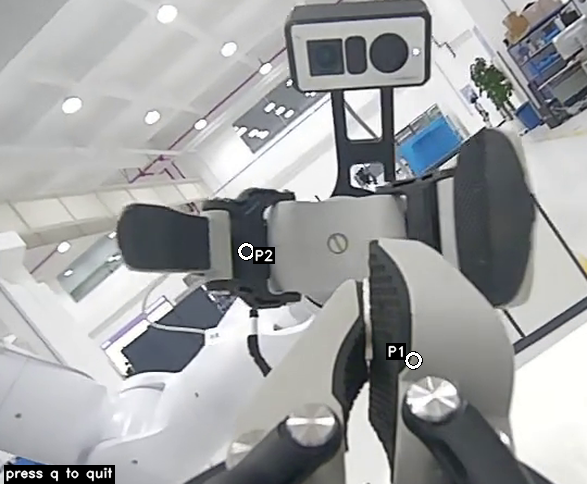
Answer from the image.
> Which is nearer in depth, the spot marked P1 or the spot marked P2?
spot marked P1
